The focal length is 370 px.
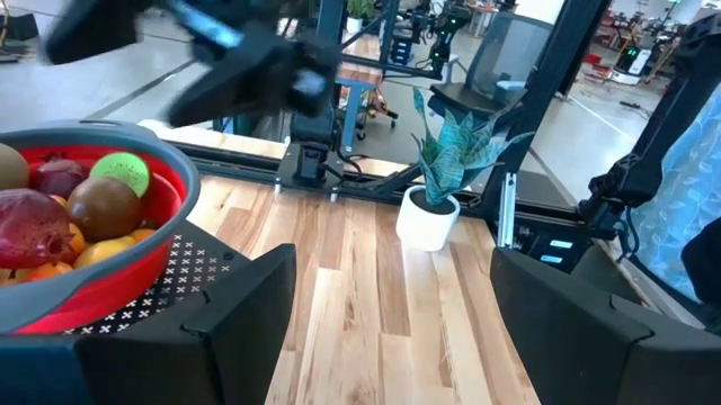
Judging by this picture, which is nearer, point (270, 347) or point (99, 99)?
point (270, 347)

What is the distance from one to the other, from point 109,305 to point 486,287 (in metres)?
0.501

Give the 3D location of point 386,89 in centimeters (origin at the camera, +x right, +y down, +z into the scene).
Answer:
(26.9, -130.2, 408.2)

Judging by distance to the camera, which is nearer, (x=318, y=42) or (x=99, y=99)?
(x=318, y=42)

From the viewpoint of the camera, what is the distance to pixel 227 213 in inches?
24.22

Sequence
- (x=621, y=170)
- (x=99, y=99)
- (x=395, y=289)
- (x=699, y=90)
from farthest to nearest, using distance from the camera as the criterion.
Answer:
(x=99, y=99) > (x=621, y=170) > (x=699, y=90) > (x=395, y=289)

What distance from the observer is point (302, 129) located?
653mm

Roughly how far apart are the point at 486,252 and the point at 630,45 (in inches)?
219.73

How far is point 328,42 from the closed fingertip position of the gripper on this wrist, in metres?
0.170

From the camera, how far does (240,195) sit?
0.664 m

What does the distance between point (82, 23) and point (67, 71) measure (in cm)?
384.1

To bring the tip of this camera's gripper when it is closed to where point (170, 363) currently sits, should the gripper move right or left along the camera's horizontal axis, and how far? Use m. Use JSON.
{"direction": "left", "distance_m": 0.036}

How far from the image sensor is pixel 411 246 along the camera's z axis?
632mm

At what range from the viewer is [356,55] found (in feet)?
5.833

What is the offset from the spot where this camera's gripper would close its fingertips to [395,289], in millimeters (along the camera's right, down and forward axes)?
(39, 105, 429)

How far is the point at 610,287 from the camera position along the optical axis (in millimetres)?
2096

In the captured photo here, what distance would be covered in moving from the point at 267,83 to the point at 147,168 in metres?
0.157

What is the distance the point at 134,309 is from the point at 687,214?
2.671m

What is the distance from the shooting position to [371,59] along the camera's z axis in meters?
1.768

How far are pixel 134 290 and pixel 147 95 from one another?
3.257m

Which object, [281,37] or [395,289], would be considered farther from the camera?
[395,289]

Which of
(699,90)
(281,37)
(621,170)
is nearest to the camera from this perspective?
(281,37)

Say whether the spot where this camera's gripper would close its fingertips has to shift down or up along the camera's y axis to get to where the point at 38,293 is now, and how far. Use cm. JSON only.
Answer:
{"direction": "down", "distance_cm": 2.6}

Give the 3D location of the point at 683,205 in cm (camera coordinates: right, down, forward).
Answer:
(182.9, -0.1, 205.9)

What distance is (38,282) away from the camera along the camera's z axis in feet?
0.621

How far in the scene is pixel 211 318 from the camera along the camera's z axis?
0.064 meters

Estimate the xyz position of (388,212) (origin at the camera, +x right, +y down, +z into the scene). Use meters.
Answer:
(0.049, 0.013, 0.711)
